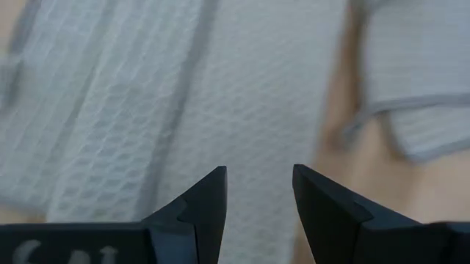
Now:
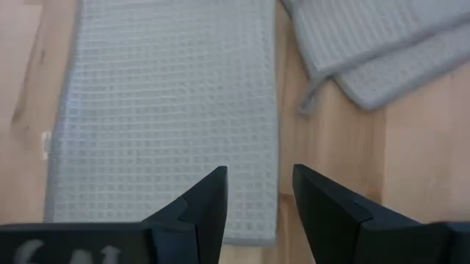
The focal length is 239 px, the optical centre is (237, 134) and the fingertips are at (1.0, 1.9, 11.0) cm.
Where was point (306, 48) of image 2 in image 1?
[368, 71]
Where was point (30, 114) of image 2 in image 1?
out of view
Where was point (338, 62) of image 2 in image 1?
[397, 99]
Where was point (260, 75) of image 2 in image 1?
[313, 86]
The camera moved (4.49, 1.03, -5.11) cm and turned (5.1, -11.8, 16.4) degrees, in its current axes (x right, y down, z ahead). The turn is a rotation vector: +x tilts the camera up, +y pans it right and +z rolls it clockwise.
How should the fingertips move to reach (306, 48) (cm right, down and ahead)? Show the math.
In image 1: (368, 71)
Lens distortion: small
Without the rotation = (368, 71) rotated by (-5.1, 11.8, -16.4) degrees = (411, 41)
Shift in x = 411 - 306 = 105 px
Pixels from centre = 411 - 237 = 174 px
Depth = (focal length * move right - pixels from centre * move ahead) / shift = (239 * 4.49 - 174 * (-5.11)) / 105 = (1073.11 - (-889.14)) / 105 = 1962.25 / 105 = 18.7 cm
Right of the camera = (x - centre x) * depth / focal length = (306 - 237) * 18.7 / 239 = 5.4 cm
Down from the camera = (y - centre y) * depth / focal length = (48 - 134) * 18.7 / 239 = -6.7 cm
From the fingertips = (right, down, depth) - fingertips = (5.4, -6.7, 18.7) - (1.0, 1.9, 11.0) = (4.4, -8.6, 7.7) cm
Between the fingers? no
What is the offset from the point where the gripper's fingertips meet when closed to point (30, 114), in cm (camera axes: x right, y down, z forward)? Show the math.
In image 1: out of view, so can't triangulate
Depth by eye ≈ 20.4 cm
Right of the camera ≈ -17.9 cm
Down from the camera ≈ -1.7 cm
From the fingertips = (right, down, depth) - fingertips = (-17.9, -1.7, 20.4) - (1.0, 1.9, 11.0) = (-18.9, -3.6, 9.4) cm
Between the fingers? no
